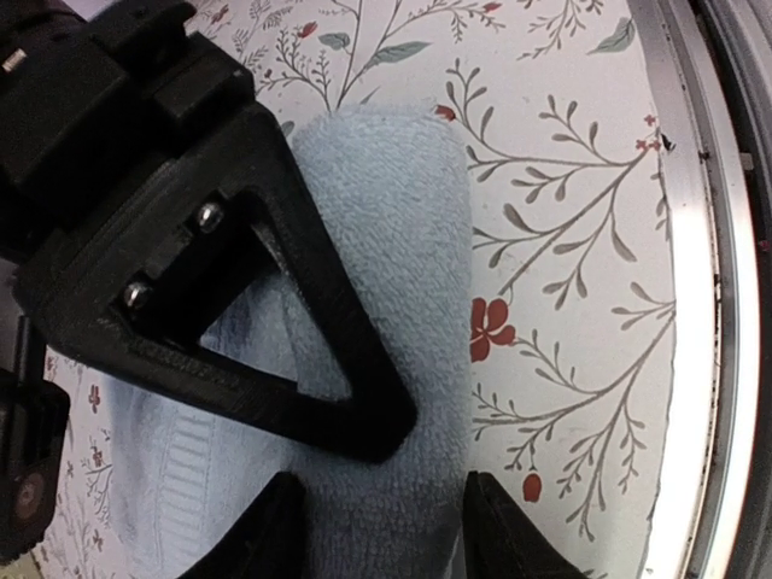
Report the distance the towel at (x=384, y=169) lies ahead of the fingertips along the gripper's heading. Report lengths in centimeters.
Answer:
Ignoring sideways offset, the towel at (x=384, y=169) is ahead of the fingertips along the gripper's pointing direction by 4.6 cm.
Is the towel at (x=384, y=169) within 5 cm of the gripper's line of approach? (yes/no)
Answer:
no
